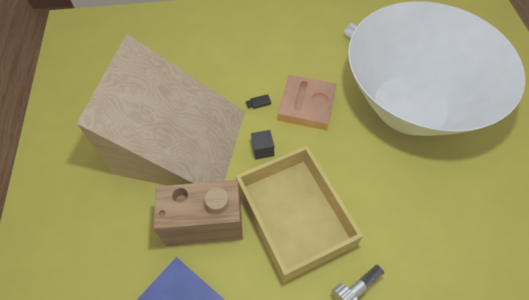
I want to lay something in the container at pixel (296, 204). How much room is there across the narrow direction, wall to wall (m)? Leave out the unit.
0.104

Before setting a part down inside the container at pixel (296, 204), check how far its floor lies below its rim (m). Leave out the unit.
0.037

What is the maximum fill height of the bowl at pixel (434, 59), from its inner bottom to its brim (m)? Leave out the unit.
0.108

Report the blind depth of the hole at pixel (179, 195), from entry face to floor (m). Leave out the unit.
0.021

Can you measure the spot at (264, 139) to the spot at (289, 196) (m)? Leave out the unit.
0.094

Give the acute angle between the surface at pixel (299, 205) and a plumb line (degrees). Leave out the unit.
90

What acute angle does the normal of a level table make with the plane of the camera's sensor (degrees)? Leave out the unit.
60

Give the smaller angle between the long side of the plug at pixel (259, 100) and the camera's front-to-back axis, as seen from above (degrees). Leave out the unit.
73

